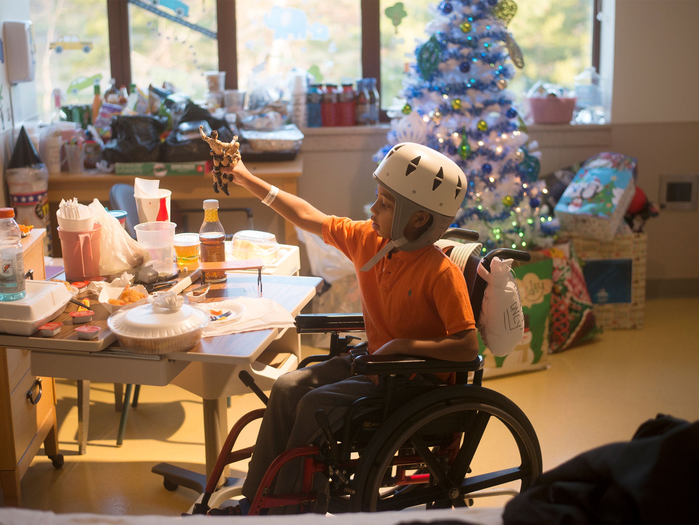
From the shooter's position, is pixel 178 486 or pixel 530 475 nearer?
pixel 530 475

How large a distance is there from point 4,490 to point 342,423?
3.92 feet

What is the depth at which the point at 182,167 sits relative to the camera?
3451 millimetres

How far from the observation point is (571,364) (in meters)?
3.40

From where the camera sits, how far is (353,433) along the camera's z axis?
1.69 m

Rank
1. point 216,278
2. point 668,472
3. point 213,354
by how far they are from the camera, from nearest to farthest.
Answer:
point 668,472 < point 213,354 < point 216,278

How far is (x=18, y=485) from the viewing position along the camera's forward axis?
214cm

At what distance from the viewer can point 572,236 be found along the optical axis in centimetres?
378

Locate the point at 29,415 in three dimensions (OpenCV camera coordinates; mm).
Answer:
(-1056, 503, 2252)

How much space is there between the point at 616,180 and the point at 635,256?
0.44 metres

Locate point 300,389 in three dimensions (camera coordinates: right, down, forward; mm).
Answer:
(-128, 332, 1787)

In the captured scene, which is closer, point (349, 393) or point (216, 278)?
point (349, 393)

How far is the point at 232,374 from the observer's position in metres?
1.95

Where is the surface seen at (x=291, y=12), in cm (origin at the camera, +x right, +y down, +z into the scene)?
(-35, -151, 412)

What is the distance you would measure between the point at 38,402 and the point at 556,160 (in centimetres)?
318

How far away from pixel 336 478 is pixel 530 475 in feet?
1.70

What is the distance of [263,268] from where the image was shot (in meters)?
2.25

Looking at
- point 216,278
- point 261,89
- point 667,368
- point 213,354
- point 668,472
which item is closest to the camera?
point 668,472

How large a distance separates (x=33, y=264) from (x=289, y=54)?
2.38m

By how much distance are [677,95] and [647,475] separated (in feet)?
12.0

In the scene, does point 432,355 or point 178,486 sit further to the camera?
point 178,486

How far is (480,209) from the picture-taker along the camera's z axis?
330 cm

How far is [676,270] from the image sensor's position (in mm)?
4344
